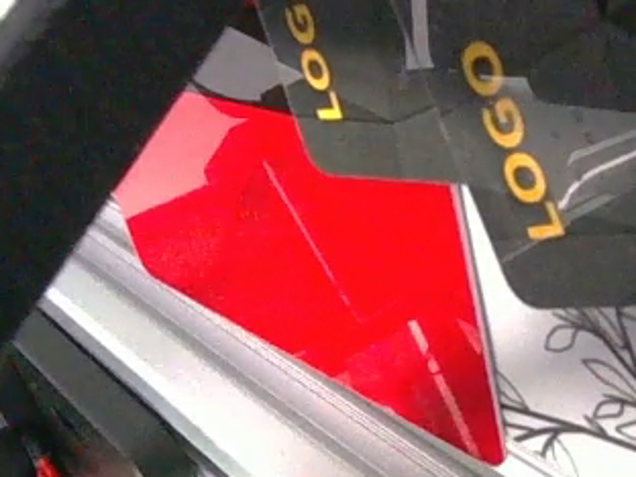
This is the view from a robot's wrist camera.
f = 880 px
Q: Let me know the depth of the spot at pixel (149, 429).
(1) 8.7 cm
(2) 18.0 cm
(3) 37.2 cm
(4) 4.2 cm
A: 2
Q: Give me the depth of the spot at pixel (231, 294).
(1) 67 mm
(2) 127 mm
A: 2
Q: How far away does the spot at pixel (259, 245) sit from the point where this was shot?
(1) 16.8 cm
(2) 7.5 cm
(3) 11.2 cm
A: 3
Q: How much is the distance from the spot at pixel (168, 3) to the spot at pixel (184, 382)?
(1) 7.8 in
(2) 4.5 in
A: 2
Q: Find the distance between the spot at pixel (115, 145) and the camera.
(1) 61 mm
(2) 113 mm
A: 1
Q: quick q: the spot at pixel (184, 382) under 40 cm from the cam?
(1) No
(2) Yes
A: 2
